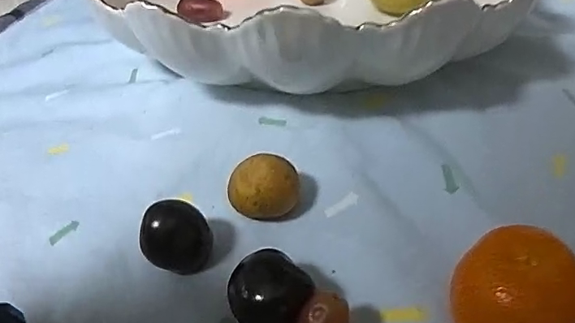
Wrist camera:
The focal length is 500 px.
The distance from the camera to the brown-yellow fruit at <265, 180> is eighteen centimetres.
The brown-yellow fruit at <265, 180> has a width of three centimetres.
